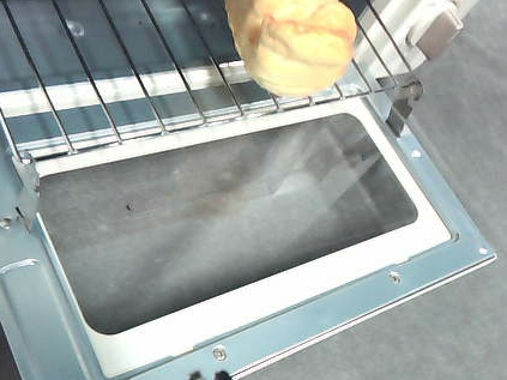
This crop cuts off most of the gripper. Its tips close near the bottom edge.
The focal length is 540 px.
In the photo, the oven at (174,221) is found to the left of the gripper.
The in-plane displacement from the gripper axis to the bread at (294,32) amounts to 0.04 m to the right and 0.08 m up.
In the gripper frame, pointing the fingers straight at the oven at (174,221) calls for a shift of 0.02 m to the left and 0.02 m down.
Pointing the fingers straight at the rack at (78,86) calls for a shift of 0.07 m to the left and 0.06 m up.
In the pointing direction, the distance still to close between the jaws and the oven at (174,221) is 0.20 m.
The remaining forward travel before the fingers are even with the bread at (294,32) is 0.19 m.
